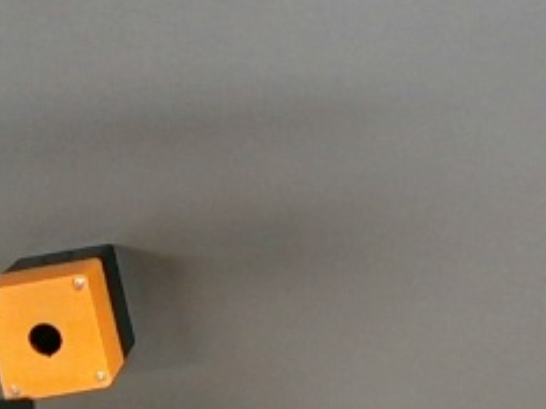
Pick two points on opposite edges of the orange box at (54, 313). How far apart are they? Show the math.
True size ≈ 9.0 cm
Edges: (42, 257), (72, 391)
Size in the image = √((72 − 42)² + (391 − 257)²) = 137 px
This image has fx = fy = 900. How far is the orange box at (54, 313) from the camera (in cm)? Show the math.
Distance = focal length × true size ÷ size in the image = 900 × 9.0 ÷ 137 = 59.1 cm
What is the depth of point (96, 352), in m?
0.576
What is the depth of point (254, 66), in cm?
61.2
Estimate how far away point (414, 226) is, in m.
0.627
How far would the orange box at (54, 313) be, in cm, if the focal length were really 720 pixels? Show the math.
Distance = focal length × true size ÷ size in the image = 720 × 9.0 ÷ 137 = 47.3 cm
